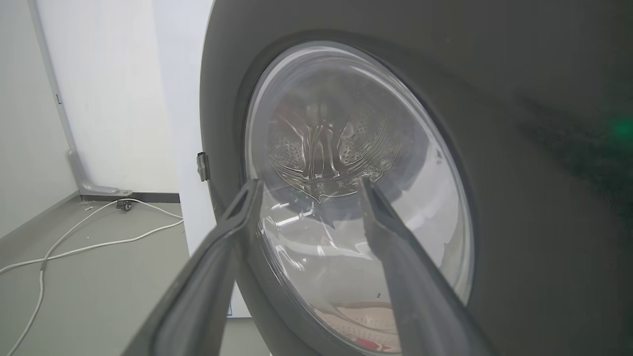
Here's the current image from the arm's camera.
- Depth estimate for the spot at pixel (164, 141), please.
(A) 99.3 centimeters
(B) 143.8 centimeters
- A
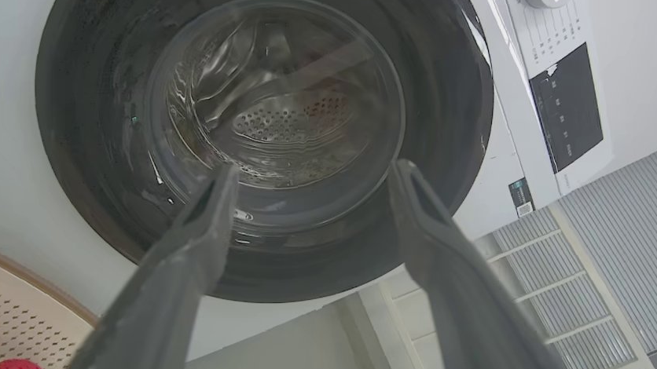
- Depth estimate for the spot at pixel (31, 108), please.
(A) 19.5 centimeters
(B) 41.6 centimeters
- B
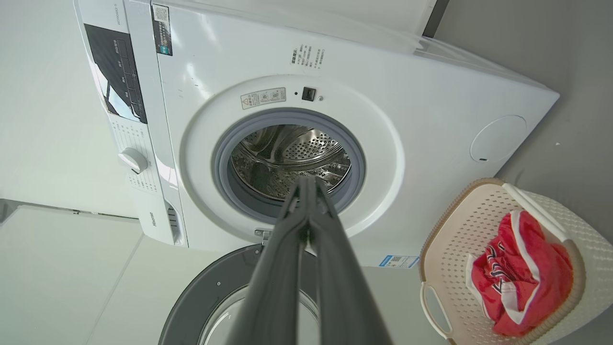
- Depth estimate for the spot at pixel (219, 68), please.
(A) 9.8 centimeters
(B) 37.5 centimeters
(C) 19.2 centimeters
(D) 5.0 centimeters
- B
